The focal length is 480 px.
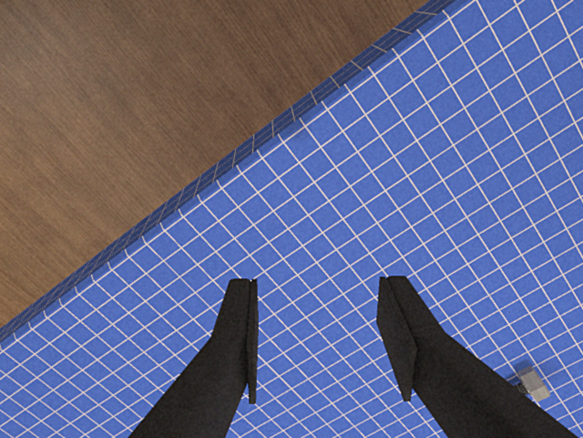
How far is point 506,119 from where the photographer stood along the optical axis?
0.574ft

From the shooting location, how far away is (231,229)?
18.8 cm

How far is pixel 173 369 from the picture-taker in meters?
0.22

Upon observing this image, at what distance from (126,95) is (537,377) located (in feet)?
2.47

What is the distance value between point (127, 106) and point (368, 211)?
2.354 ft

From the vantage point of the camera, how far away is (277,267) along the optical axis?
7.72 inches

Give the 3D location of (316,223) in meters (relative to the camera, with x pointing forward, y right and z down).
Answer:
(0.188, 0.010, 0.002)

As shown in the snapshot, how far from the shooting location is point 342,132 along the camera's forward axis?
17.4 cm

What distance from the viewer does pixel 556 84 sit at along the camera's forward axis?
171 millimetres

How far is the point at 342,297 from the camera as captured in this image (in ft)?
0.67

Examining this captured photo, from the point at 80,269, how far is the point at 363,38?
681mm

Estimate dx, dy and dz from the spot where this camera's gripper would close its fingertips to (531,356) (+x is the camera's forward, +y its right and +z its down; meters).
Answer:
(0.109, 0.102, 0.043)

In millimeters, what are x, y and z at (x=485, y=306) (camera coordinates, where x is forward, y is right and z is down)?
(210, 82, 37)

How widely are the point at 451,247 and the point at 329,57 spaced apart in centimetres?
65.7

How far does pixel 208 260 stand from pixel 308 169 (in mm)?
55

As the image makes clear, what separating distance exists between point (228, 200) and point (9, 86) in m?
0.78

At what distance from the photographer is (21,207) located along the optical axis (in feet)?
2.87

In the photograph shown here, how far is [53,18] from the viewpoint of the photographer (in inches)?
29.26

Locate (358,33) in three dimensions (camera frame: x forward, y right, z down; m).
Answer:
(0.780, 0.107, -0.298)
